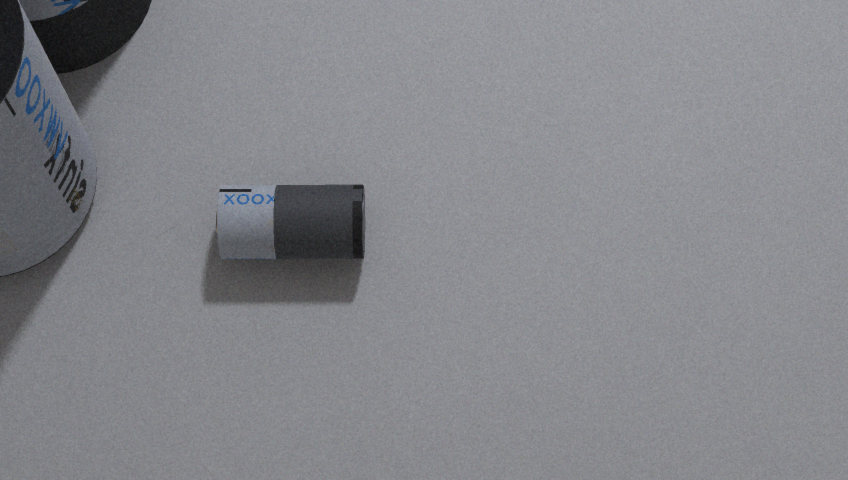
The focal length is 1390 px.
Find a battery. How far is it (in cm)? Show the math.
Position in the image: (291, 221)
Endpoints: (216, 222), (364, 222)
Size in pixels = 364 - 216 = 148 px
True size ≈ 5.0 cm
Distance from the camera = focal length · true size / size in pixels = 1390 · 5.0 / 148 = 47.0 cm
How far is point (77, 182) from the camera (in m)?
0.48
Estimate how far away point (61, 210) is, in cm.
47.3
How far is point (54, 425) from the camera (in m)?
0.47
